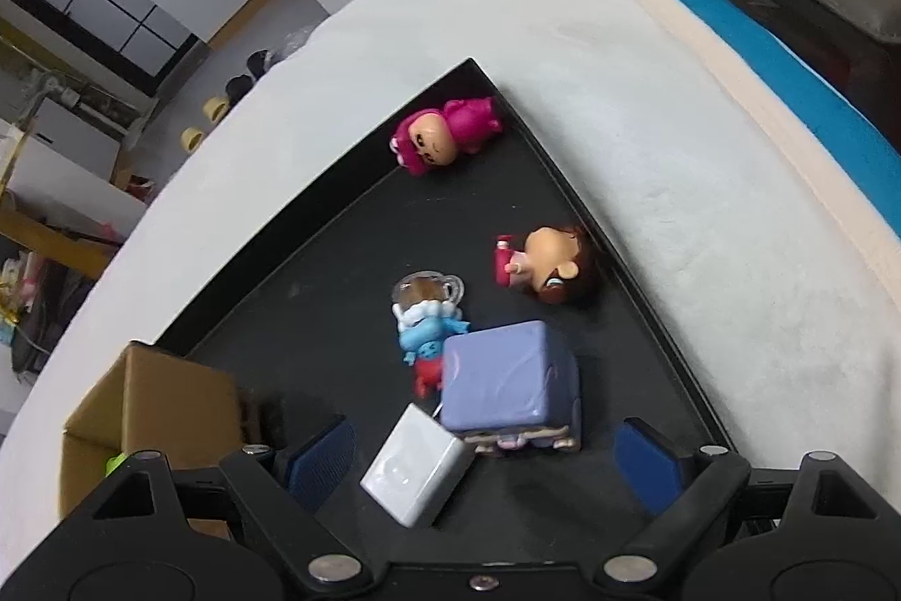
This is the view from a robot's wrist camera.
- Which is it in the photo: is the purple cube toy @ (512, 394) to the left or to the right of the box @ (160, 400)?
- Right
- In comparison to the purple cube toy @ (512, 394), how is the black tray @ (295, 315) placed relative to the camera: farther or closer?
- Farther
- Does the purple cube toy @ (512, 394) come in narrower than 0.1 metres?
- Yes
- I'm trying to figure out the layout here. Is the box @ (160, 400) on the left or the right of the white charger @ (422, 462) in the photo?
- Left
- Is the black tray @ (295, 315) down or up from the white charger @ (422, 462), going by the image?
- Up
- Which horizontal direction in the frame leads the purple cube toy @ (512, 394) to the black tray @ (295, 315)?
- Left
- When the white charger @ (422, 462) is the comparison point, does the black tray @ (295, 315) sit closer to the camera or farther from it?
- Farther
